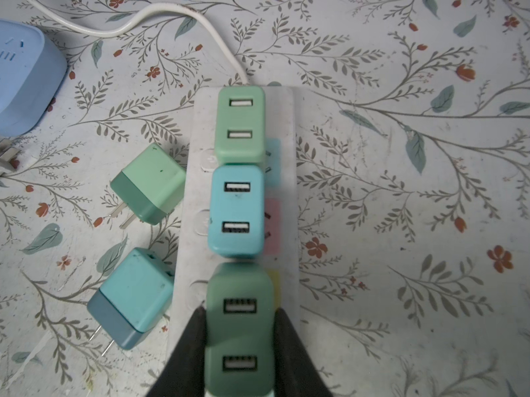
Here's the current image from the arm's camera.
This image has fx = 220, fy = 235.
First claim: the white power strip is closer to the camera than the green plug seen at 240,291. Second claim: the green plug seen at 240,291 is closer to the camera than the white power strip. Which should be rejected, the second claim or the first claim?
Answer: the first claim
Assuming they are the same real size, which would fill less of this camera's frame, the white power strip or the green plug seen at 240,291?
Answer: the white power strip
